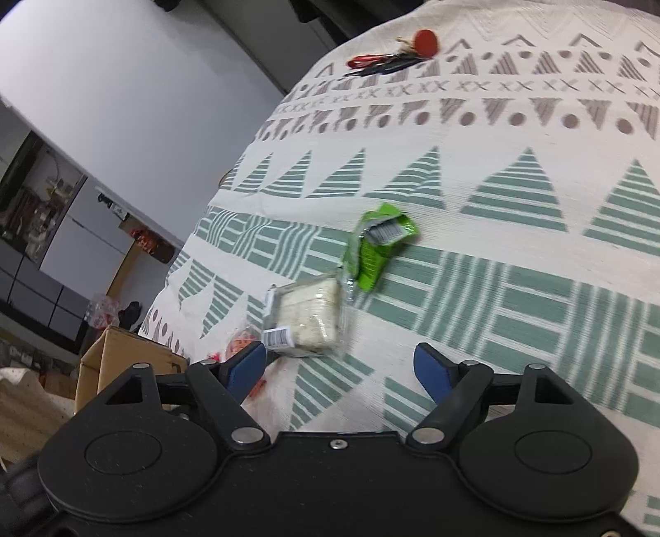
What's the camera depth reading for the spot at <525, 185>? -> 16.3 cm
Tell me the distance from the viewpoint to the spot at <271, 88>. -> 135.1 cm
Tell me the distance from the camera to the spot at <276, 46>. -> 110.4 cm
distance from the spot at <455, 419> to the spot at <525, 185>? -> 16.3 cm
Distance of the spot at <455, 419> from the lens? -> 6.2 cm
